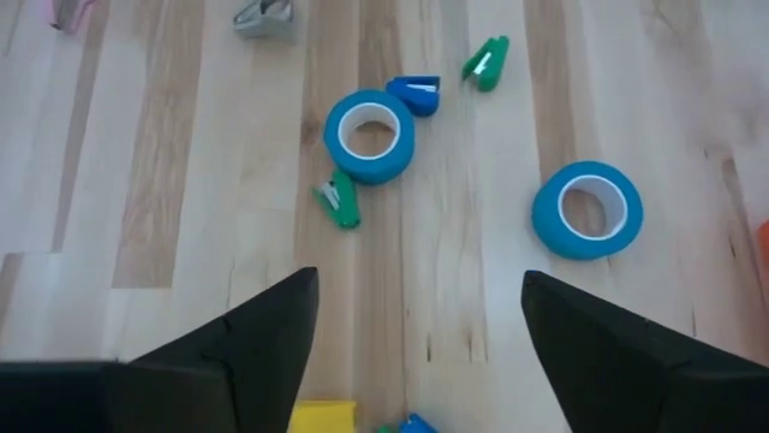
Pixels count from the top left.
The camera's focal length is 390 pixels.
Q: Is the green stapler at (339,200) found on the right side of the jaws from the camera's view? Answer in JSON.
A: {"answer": false}
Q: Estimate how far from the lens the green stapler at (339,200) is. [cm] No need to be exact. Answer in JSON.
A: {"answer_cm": 27}
